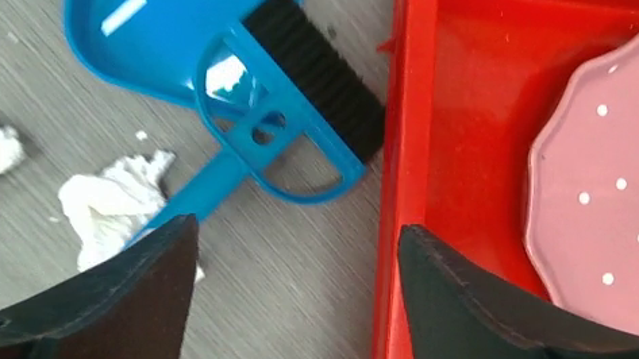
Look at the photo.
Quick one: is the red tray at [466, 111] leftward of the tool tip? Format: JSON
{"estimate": false}
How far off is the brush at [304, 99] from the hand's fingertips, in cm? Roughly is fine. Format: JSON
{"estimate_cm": 14}
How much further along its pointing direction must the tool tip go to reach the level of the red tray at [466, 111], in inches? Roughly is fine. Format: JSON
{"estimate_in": 5}
